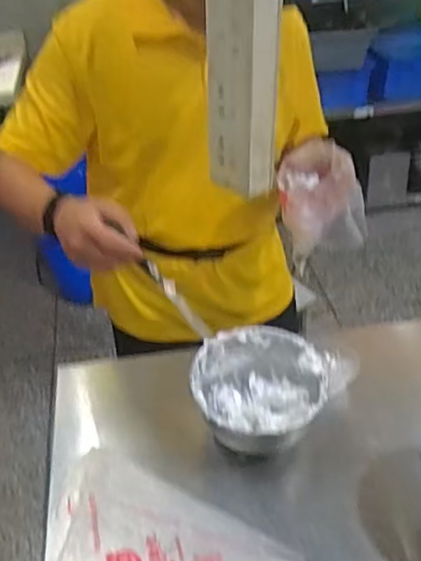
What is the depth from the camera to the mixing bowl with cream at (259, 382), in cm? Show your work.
Edges: (189, 384), (329, 384)
Physical span across the line of sight ≈ 23.2 cm
Span in pixels = 329 − 189 = 140 px
Focal length ≈ 570 px
Distance = focal length × physical span ÷ span in pixels = 570 × 23.2 ÷ 140 = 94.5 cm
